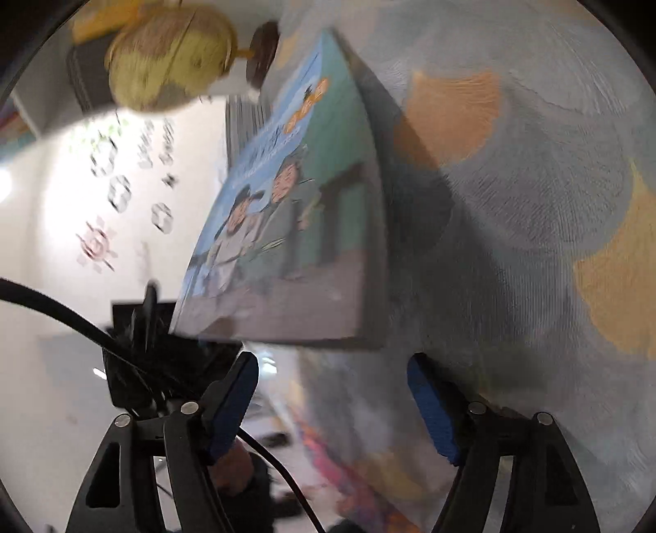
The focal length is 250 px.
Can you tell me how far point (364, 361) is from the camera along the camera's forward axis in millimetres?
150

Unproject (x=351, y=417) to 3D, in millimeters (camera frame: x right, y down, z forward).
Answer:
(16, 100, 176)

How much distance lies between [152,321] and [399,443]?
162 millimetres

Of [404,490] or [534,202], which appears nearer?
[534,202]

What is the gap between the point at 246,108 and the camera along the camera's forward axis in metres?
0.24

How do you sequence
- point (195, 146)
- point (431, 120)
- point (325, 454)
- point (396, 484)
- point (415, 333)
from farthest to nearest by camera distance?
point (195, 146)
point (325, 454)
point (396, 484)
point (415, 333)
point (431, 120)

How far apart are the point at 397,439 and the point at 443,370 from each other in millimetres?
65

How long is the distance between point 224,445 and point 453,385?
8.8cm

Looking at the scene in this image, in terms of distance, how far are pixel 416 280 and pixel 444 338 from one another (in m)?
0.03

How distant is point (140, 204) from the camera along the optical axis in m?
1.15

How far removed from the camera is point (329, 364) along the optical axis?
197 mm

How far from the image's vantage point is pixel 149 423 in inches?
2.59

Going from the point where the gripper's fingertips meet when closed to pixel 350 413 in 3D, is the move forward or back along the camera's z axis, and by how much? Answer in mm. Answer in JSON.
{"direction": "forward", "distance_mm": 49}

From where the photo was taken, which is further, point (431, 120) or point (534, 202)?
point (431, 120)

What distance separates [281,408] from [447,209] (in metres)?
0.44

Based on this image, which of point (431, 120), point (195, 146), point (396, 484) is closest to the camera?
point (431, 120)

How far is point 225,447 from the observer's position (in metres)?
0.07

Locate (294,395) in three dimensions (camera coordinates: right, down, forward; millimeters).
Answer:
(-47, 142, 308)

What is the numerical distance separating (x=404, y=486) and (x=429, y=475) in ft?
0.11

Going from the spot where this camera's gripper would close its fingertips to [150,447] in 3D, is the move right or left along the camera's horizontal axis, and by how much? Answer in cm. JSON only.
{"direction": "left", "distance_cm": 6.5}

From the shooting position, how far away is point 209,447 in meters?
0.06

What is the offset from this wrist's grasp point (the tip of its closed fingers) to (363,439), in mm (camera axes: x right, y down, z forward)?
(23, 79, 36)

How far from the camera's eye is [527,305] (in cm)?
6.1

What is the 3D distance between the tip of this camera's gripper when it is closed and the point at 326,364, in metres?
0.08

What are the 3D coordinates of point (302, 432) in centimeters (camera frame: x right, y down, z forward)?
(-4.0, 20.7, 31.6)

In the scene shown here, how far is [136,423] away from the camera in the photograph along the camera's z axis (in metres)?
0.06

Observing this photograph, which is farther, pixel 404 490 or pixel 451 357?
pixel 404 490
